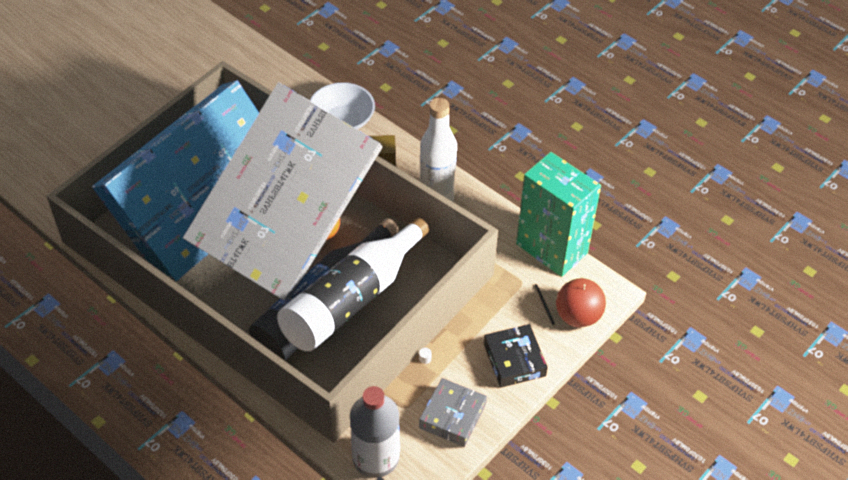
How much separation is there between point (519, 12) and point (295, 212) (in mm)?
2136

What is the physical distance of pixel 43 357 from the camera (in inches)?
119.61

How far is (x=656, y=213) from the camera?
3.35 m

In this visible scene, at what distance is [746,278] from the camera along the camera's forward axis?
3.22 meters

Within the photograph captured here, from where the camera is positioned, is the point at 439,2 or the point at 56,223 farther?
the point at 439,2

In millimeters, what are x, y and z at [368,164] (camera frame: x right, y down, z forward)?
(-84, -114, 1880)

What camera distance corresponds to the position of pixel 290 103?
6.125 feet

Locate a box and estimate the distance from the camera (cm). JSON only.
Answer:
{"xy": [556, 214], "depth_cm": 194.4}

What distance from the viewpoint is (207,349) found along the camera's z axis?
1.94m

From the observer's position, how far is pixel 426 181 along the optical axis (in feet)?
6.80

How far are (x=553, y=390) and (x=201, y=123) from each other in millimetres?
709

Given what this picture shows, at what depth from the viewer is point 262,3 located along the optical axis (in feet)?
12.61

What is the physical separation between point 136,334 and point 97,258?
1.11 m

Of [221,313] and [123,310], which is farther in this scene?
[123,310]

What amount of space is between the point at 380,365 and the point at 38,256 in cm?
168.3

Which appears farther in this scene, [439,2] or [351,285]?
[439,2]

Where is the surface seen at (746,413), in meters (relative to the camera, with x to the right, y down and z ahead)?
(0.772, 0.415, 2.968)

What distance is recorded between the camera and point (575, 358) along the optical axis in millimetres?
1946
